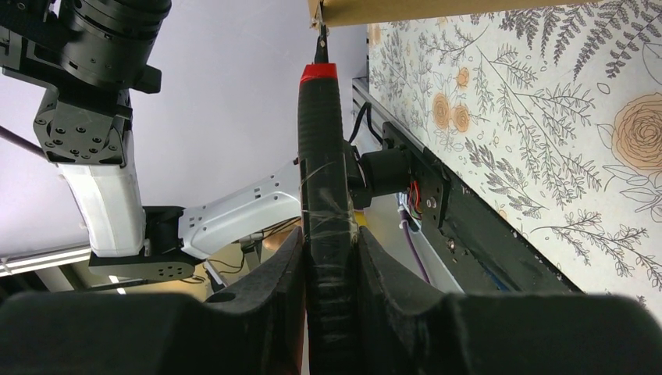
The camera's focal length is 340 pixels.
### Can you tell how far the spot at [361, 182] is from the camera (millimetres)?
427 mm

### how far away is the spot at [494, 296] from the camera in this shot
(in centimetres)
3.4 cm

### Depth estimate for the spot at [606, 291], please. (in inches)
8.3 in

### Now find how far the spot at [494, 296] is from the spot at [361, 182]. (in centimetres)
39.4 cm

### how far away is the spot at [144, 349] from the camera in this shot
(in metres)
0.031 m

